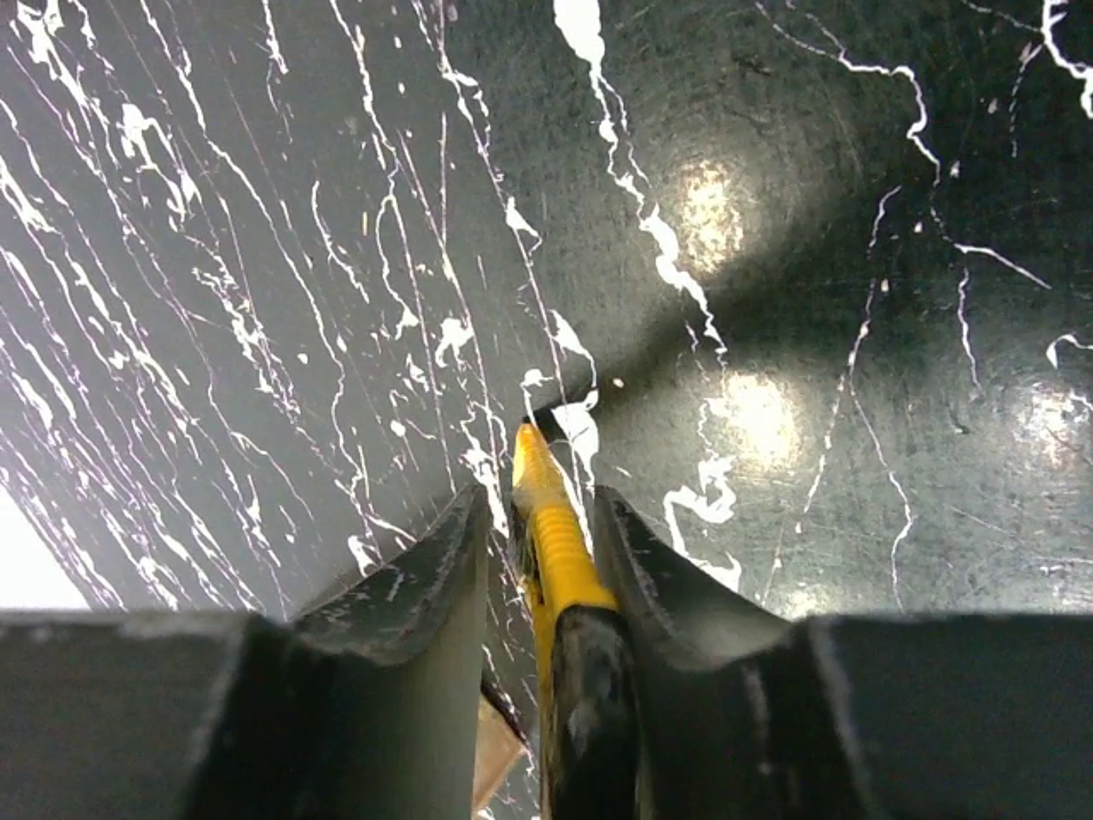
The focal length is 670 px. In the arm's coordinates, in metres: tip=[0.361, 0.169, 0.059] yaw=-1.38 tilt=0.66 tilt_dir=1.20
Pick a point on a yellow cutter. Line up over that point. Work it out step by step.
Yellow cutter: pixel (550, 547)
Spot straight below the gripper: (545, 504)
Offset right in the image ≈ 0.011 m
Offset up in the image ≈ 0.005 m (measured parallel to the ground, though from here the point appears below the landing spot)
Image right, in the arm's axes = (cos(yaw), sin(yaw)) = (cos(-1.38), sin(-1.38)) = (0.190, -0.982)
Image up, in the arm's axes = (-sin(yaw), cos(yaw)) = (0.982, 0.190)
Move = offset right · image right + offset up · image up = 0.011 · (0.190, -0.982) + 0.005 · (0.982, 0.190) = (0.007, -0.010) m
New position = tip + move = (0.361, 0.169) + (0.007, -0.010) = (0.368, 0.159) m
Length of the move = √(0.007² + (-0.010)²) = 0.012 m
Lined up before moving (within 0.02 m)? 0.012 < 0.02, so yes
